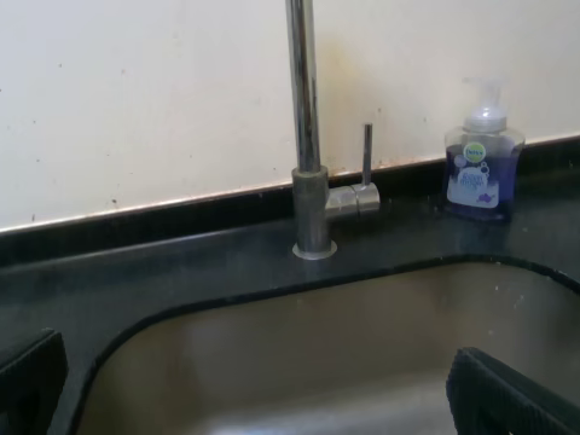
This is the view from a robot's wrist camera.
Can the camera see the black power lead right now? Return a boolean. false
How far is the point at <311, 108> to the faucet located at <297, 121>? approx. 1.9 cm
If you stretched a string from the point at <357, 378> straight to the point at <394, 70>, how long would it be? approx. 37.6 cm
